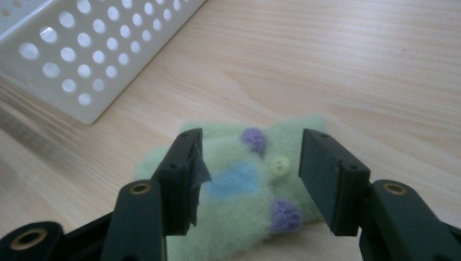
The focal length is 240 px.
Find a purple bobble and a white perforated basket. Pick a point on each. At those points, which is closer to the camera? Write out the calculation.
Purple bobble: at (253, 138), depth ≈ 13.1 cm
White perforated basket: at (78, 45), depth ≈ 15.8 cm
Comparison: 13.1 < 15.8
Closer: purple bobble
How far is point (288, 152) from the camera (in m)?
0.127
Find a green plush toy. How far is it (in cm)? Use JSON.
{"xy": [257, 203], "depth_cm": 11.1}
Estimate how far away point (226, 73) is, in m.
0.190
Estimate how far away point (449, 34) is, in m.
0.161
